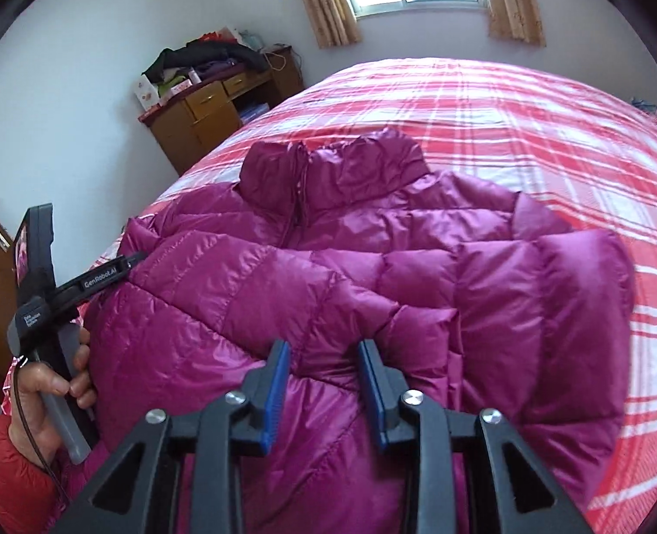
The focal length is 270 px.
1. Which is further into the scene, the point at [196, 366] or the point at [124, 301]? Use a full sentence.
Seen from the camera, of the point at [196, 366] and the point at [124, 301] the further one is the point at [124, 301].
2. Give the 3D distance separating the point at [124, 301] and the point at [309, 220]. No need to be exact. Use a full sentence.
The segment joining the point at [124, 301] and the point at [309, 220] has a length of 0.17 m.
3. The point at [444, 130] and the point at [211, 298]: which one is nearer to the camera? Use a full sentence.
The point at [444, 130] and the point at [211, 298] differ in depth, and the closer of them is the point at [211, 298].
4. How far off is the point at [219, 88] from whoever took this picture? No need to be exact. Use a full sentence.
Along the camera's viewing axis, the point at [219, 88] is 1.30 m out.
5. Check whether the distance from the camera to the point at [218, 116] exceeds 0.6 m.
yep
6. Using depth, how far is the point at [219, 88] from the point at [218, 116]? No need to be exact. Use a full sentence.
A straight line from the point at [219, 88] to the point at [218, 116] would be 0.20 m long.
